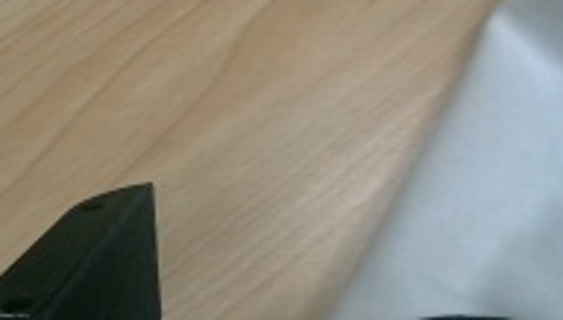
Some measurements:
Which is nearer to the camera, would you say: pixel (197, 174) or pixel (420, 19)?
Pixel (197, 174)

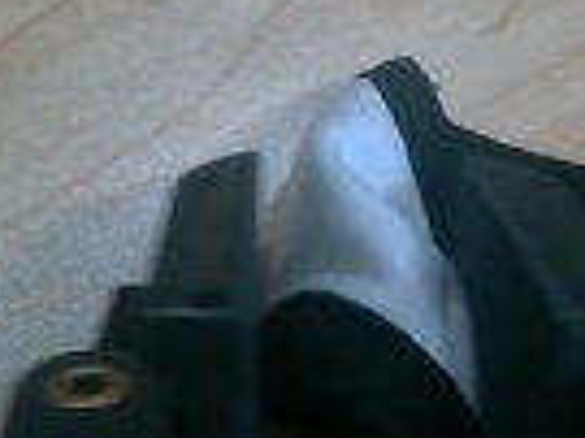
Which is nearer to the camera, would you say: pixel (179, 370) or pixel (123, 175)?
Pixel (179, 370)

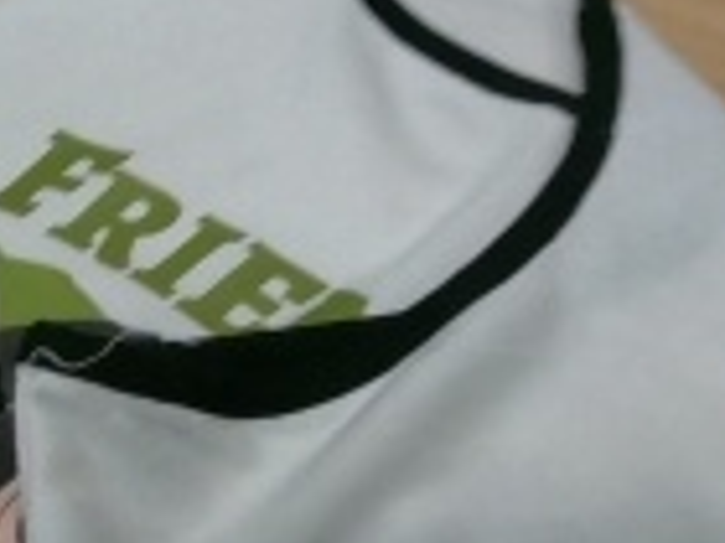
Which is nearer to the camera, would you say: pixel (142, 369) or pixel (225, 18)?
Pixel (142, 369)

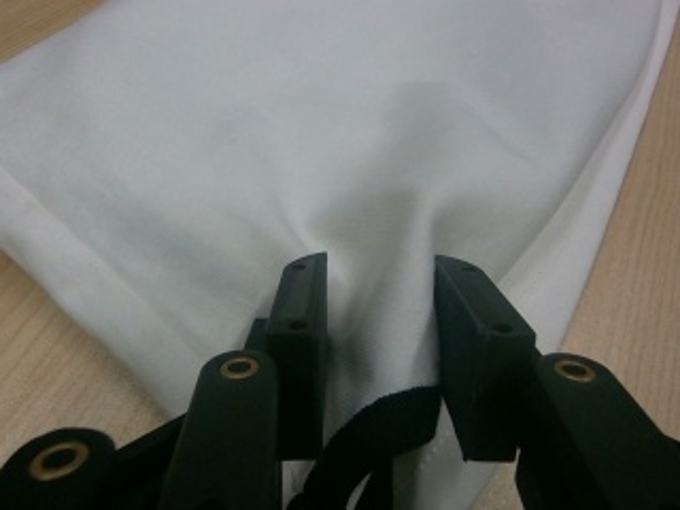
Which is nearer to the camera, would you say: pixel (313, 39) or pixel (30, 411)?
Pixel (30, 411)

